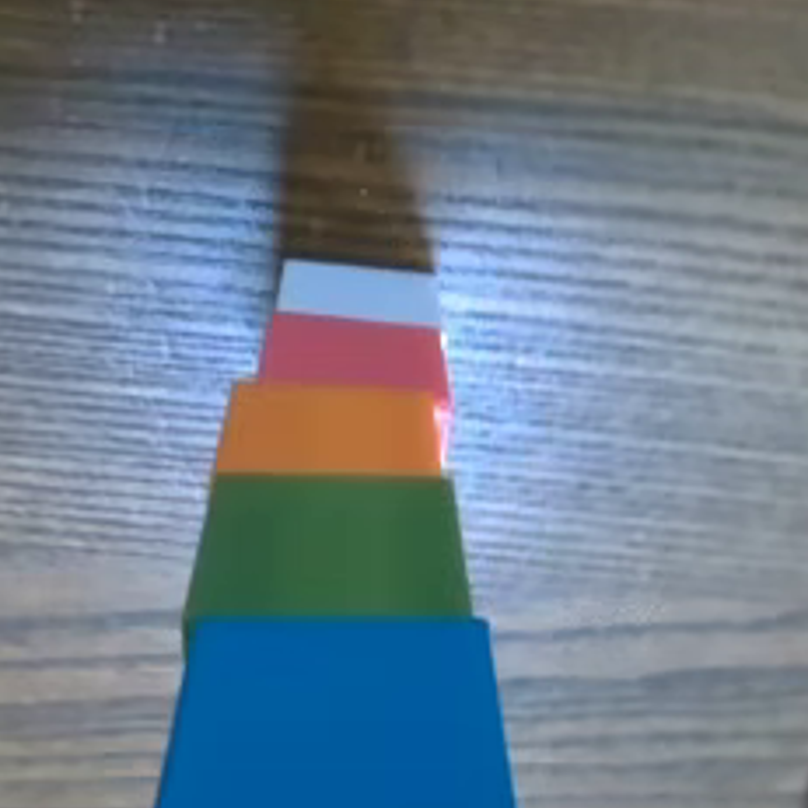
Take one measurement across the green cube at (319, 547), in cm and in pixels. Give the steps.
Real size ≈ 2.9 cm
Endpoints: (196, 560), (461, 533)
Size in pixels = √((461 - 196)² + (560 - 533)²) = 266 px
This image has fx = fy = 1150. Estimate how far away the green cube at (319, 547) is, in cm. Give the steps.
Distance = focal length · real size / size in pixels = 1150 · 2.9 / 266 = 12.5 cm
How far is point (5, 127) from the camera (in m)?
0.185
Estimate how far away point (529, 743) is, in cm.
23.9
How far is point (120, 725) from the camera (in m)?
0.240
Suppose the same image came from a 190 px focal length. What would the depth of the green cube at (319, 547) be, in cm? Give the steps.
Distance = focal length · real size / size in pixels = 190 · 2.9 / 266 = 2.1 cm
